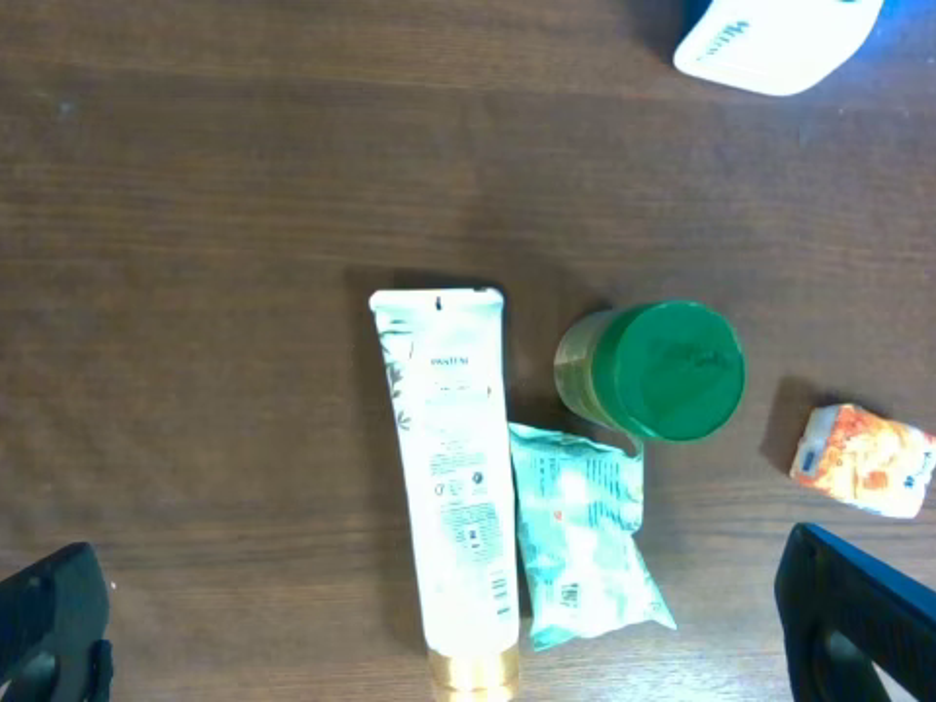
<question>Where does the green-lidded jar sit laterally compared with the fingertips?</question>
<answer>To be in line with the green-lidded jar, the fingertips should slide 10.2 cm right.</answer>
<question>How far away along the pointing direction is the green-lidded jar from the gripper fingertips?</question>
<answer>Along the tool axis, the green-lidded jar sits beyond the tool tip by 18.8 cm.</answer>
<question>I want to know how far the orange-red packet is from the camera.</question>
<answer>Looking through the camera, the orange-red packet is about 36.5 cm away.</answer>
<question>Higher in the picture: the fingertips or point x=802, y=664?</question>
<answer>The fingertips are higher in the picture.</answer>
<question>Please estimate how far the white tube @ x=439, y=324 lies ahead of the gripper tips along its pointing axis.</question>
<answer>In the pointing direction, the distance still to close between the jaws and the white tube is 24.2 cm.</answer>
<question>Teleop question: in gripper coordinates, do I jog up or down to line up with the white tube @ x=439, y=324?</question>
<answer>In gripper coordinates, the vertical direction toward the white tube @ x=439, y=324 is down.</answer>
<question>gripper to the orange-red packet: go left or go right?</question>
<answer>With respect to the fingers, the orange-red packet is located on the right.</answer>
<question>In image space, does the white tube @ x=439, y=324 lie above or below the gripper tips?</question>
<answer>In the picture, the white tube @ x=439, y=324 is above the gripper tips.</answer>
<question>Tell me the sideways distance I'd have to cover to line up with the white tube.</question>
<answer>Taken left-right from the claw, the white tube is located 0.7 cm right.</answer>
